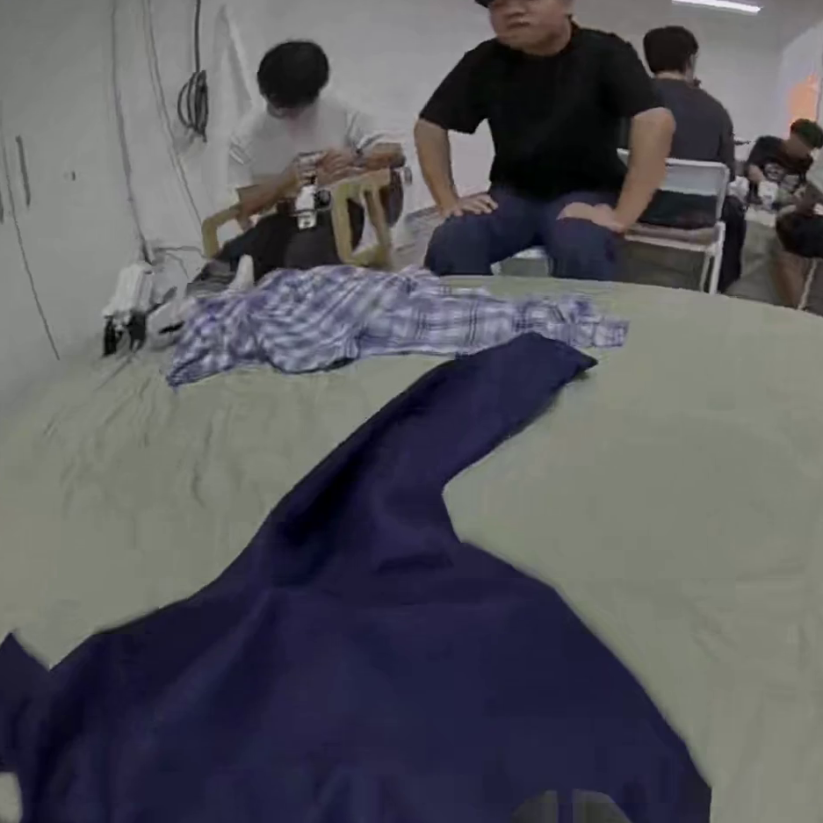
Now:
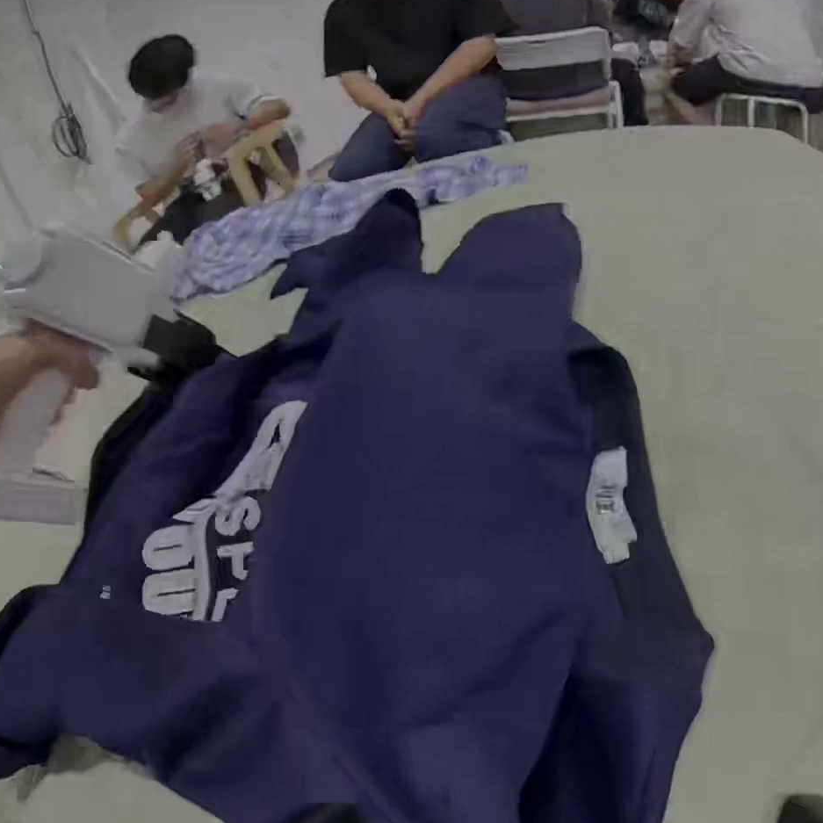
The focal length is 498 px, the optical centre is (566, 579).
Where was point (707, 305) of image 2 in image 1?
[795, 642]
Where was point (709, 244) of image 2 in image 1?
[808, 530]
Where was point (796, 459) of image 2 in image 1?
out of view
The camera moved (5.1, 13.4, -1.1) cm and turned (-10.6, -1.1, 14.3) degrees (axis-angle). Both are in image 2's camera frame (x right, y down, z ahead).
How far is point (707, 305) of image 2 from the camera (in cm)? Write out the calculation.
Same point in image 1: (795, 642)
Lens distortion: too large to triangulate
Depth ≈ 29.5 cm
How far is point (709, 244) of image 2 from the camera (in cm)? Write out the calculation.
Same point in image 1: (808, 530)
Lens distortion: too large to triangulate
Depth ≈ 34.8 cm
